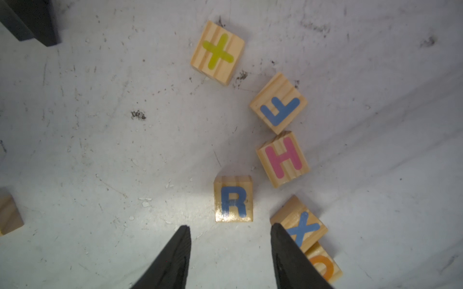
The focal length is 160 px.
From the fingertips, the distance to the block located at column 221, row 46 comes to 112 millimetres.
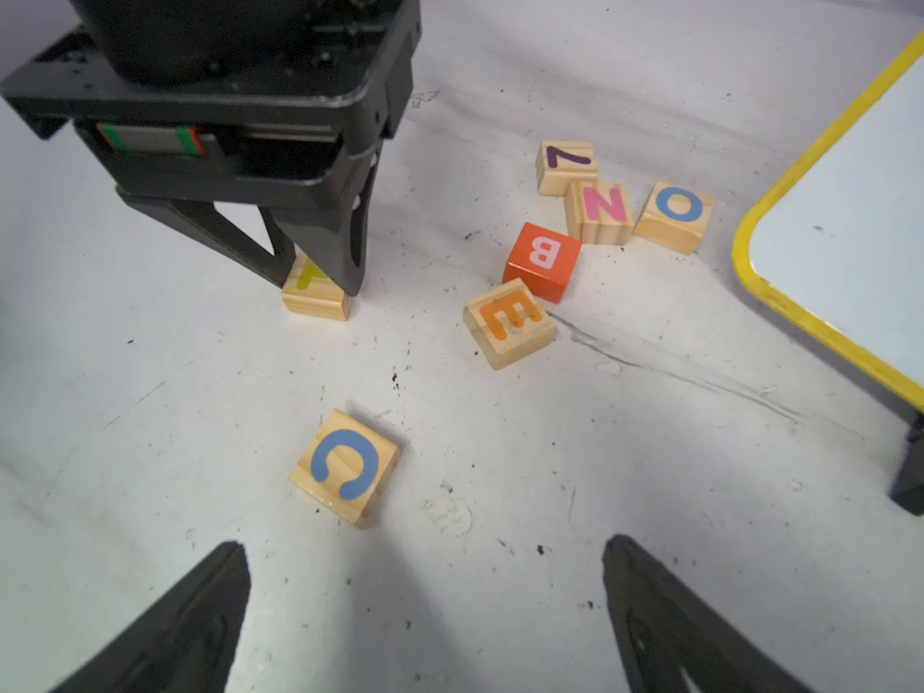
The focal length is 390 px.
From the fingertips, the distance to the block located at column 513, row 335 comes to 98 millimetres.
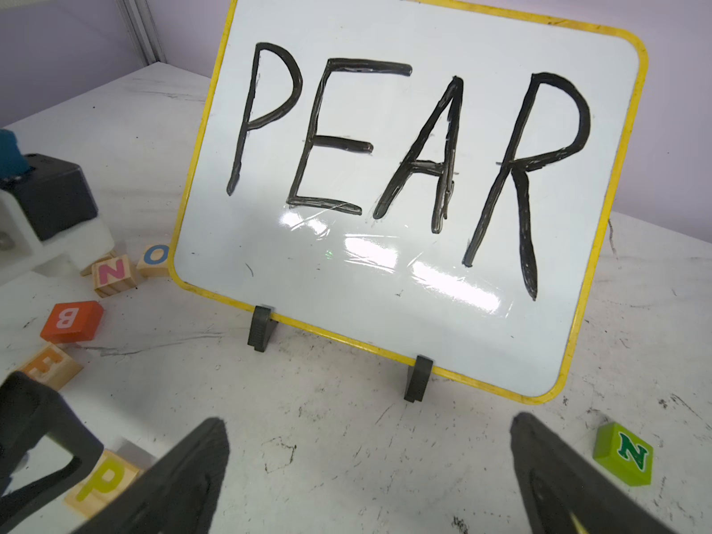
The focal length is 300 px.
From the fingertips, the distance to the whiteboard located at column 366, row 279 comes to 161 millimetres.
